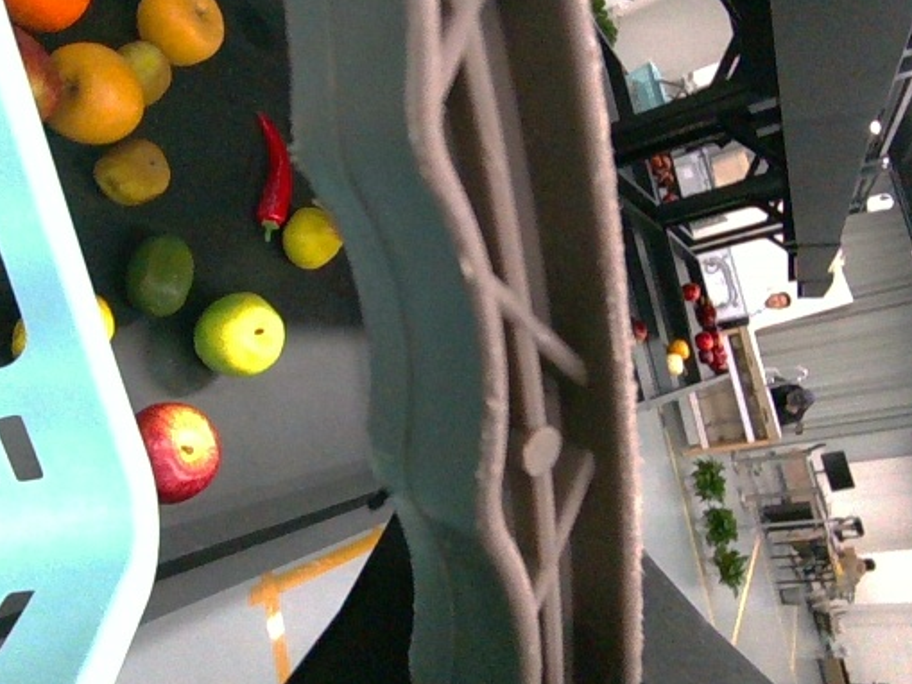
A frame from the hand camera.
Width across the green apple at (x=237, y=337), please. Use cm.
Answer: It measures about 8.1 cm.
